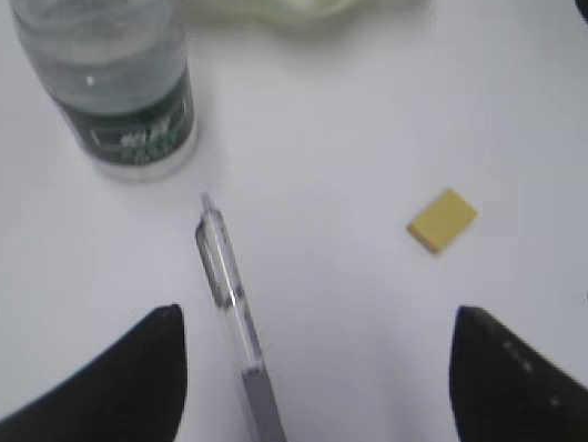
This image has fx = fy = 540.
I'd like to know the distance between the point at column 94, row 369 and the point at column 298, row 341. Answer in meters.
0.184 m

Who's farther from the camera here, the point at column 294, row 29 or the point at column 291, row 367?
The point at column 294, row 29

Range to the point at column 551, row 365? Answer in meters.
0.090 m

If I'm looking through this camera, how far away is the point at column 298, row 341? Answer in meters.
0.269 m

